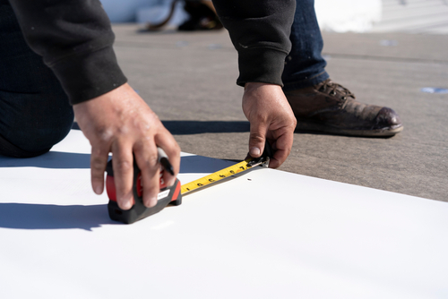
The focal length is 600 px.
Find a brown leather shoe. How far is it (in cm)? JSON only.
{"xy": [340, 112], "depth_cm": 105.7}
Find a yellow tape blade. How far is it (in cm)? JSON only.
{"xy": [214, 177], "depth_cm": 83.6}
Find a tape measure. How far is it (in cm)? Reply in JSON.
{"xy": [170, 191], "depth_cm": 74.3}
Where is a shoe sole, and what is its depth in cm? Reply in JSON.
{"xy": [348, 132], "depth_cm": 105.7}
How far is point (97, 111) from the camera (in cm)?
65.5
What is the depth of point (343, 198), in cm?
80.5
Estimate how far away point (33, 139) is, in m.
0.906
